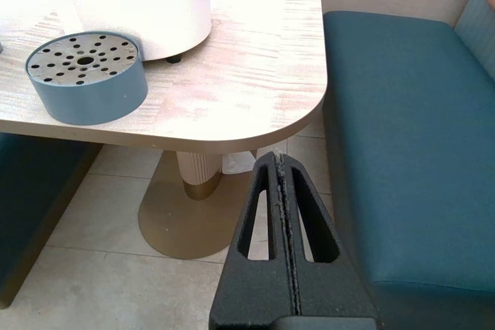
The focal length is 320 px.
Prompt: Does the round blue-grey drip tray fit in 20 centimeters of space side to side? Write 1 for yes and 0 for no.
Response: 1

